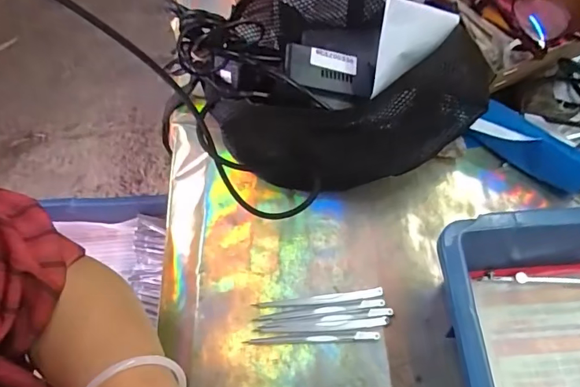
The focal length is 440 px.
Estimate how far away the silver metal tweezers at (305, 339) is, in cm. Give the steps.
Opposite edges: (246, 341), (382, 335)
Real size across the line of sight ~ 10.9 cm
Apparent size = sqrt((382 - 246)**2 + (341 - 335)**2) = 136 px
Depth = focal length * real size / apparent size = 440 * 10.9 / 136 = 35.3 cm
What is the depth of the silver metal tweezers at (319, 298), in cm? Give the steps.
Opposite edges: (256, 308), (383, 292)
Real size across the line of sight ~ 10.6 cm
Apparent size = sqrt((383 - 256)**2 + (308 - 292)**2) = 128 px
Depth = focal length * real size / apparent size = 440 * 10.6 / 128 = 36.4 cm
